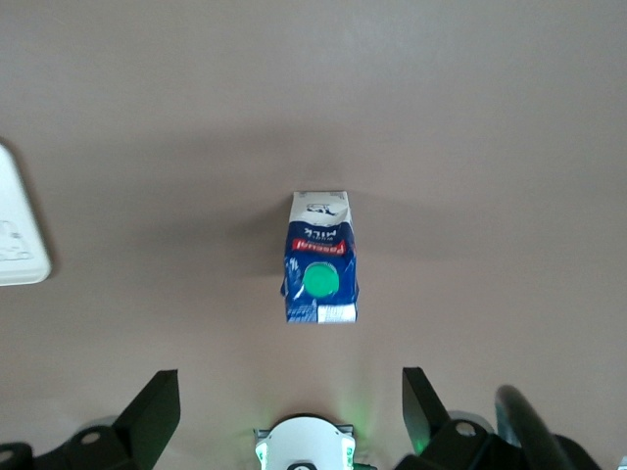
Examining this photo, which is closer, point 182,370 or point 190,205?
point 190,205

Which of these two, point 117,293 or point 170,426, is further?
point 117,293

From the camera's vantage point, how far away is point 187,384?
670 mm

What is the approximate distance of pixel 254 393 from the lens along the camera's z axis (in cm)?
68.1

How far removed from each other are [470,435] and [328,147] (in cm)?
44.9

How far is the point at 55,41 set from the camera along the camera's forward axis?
0.463 meters

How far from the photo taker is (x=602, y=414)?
715 mm

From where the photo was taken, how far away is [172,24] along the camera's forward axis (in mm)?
459

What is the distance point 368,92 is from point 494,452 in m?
0.461

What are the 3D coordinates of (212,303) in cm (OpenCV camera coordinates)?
(-16.6, 10.7, 60.8)

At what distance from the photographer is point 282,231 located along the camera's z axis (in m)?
0.564

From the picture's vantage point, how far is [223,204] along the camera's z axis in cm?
54.6

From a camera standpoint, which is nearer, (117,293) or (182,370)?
(117,293)

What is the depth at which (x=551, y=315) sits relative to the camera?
2.058 ft

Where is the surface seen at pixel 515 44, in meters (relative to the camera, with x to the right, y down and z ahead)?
(0.251, -0.242, 0.472)

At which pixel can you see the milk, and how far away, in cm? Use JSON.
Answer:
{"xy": [320, 257], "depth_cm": 37.0}

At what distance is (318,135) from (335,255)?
0.681 ft

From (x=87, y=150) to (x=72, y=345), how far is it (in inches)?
13.39
